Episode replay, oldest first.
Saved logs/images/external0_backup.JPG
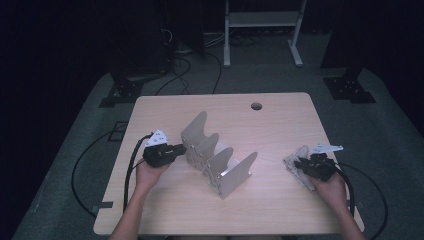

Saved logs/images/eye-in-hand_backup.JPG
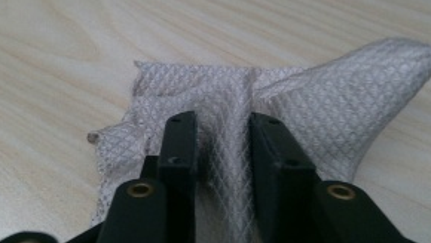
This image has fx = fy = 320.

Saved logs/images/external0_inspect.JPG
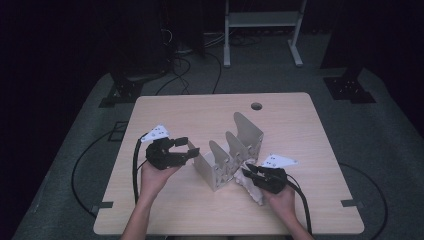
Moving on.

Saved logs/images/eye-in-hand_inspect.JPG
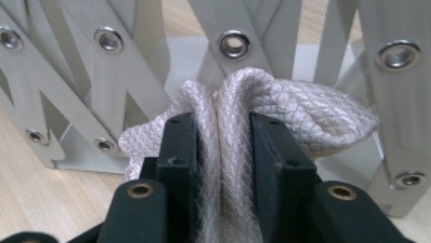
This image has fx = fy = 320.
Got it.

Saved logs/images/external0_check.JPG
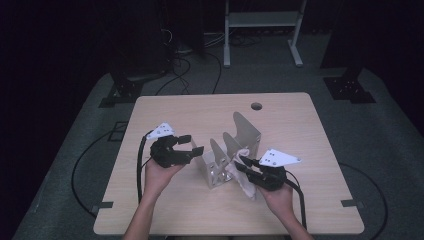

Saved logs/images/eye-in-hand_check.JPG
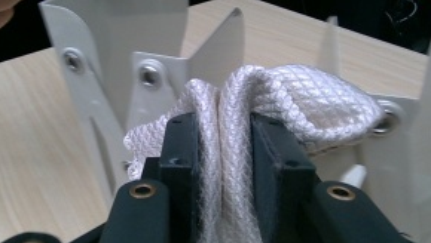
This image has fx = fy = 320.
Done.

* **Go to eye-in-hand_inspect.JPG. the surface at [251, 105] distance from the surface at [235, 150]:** 15 mm.
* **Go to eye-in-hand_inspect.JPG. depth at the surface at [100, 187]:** 170 mm.
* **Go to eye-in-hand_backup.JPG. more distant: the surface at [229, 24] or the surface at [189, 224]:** The surface at [229, 24].
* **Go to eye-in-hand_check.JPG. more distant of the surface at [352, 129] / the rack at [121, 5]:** The rack at [121, 5].
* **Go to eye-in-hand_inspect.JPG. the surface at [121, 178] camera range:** 173 mm.
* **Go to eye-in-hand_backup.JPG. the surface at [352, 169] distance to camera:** 97 mm.
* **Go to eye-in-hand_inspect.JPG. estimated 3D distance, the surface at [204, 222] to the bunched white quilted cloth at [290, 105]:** 40 mm.
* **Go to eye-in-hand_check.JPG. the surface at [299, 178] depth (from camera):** 69 mm.
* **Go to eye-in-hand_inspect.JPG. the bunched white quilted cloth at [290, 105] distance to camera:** 93 mm.
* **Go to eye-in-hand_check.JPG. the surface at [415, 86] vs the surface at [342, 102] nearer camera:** The surface at [342, 102].
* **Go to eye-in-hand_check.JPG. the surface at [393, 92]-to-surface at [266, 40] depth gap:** 109 mm.
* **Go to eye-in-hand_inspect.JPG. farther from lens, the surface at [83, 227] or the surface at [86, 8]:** The surface at [83, 227].
